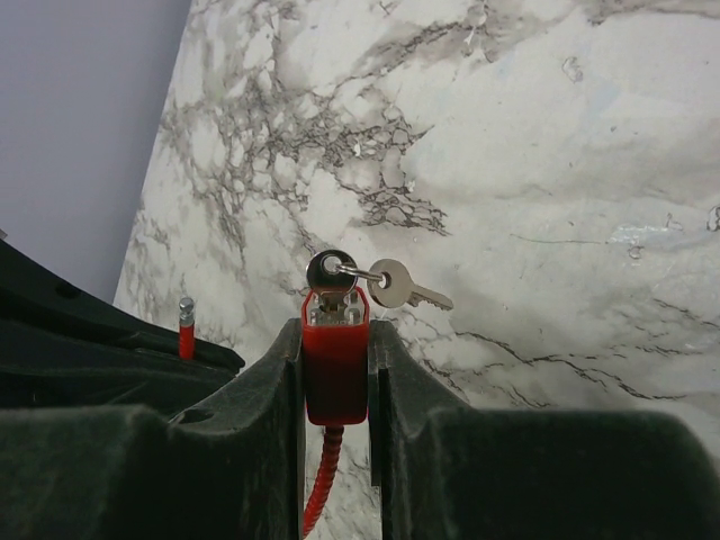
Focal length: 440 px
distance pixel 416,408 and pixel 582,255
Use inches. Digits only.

4.5

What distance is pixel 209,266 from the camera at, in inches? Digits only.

16.1

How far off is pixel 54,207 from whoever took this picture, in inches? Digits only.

23.9

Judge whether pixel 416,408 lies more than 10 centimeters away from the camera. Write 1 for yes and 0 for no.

0

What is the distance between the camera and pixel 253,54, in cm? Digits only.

40.1

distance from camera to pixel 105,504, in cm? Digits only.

3.3

